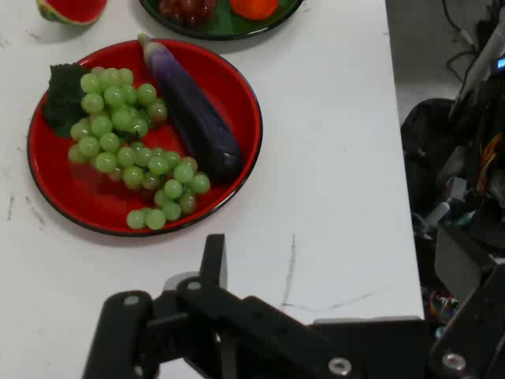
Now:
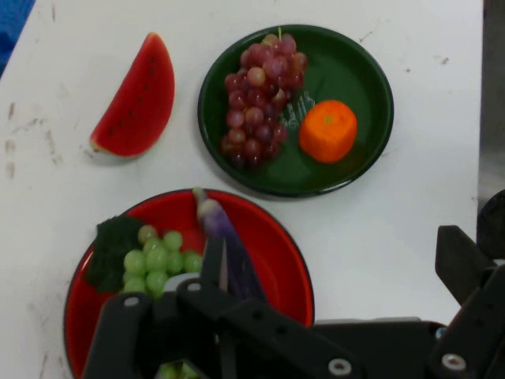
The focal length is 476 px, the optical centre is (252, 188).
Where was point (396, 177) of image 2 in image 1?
[317, 26]
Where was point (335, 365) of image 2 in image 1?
on the gripper
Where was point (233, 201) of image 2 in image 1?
[175, 44]
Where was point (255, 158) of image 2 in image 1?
[192, 18]
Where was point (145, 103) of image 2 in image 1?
out of view
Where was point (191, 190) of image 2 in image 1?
[136, 39]
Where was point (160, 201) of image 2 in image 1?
[108, 51]
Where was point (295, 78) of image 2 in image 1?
out of view
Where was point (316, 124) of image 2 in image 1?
out of view
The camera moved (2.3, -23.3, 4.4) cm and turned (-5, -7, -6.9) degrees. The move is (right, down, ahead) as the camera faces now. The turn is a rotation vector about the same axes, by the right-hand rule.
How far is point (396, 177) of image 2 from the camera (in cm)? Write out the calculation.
Match in image 1: (317, 26)
Lens distortion: small
With the camera's turn undone = (317, 26) rotated by (5, 7, 6.9) degrees = (404, -14)
Disparity in y = -14 - 177 = -191 px
Pixels from centre = -14 - 188 = -202 px
Depth = (focal length * move down - pixels from centre * move ahead) / disparity = (476 * (-23.3) - (-202) * 4.4) / (-191) = (-11090.8 - (-888.8)) / (-191) = -10202 / (-191) = 53.4 cm
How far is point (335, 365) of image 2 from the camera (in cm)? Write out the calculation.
Match in image 1: it moves with the camera, so can't triangulate
Depth by eye ≈ 9.3 cm
